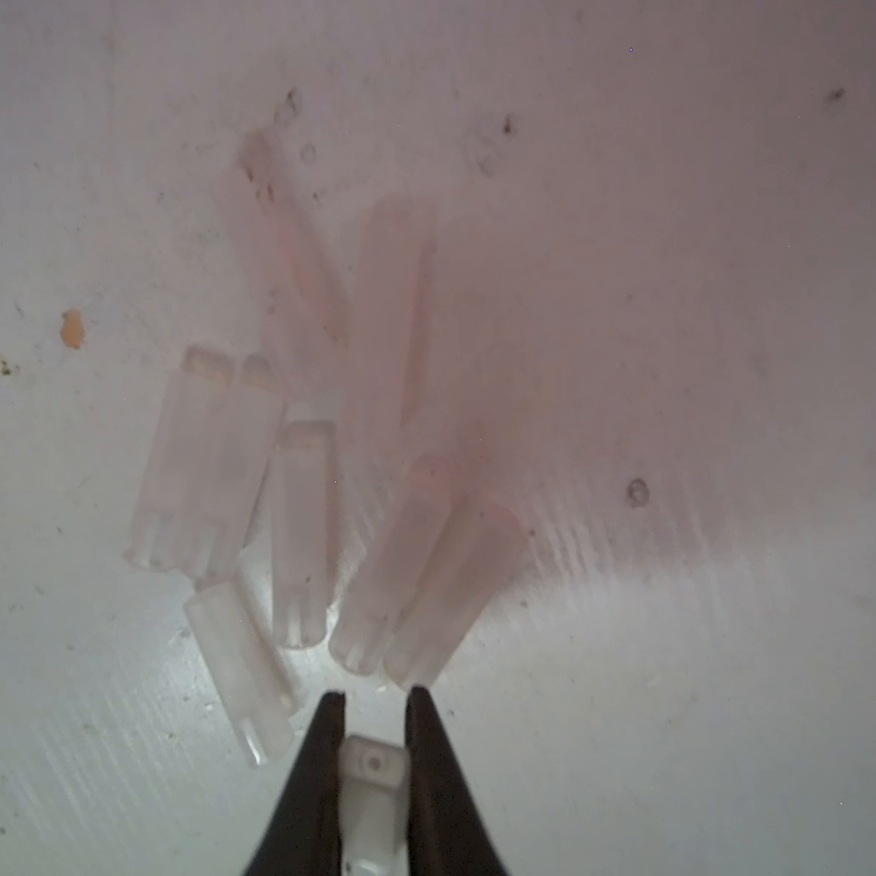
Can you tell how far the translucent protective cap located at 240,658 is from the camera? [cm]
Seen from the camera, the translucent protective cap located at 240,658 lies at a depth of 12.8 cm.
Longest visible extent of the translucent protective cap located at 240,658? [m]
Measured end to end, the translucent protective cap located at 240,658 is approximately 0.049 m.
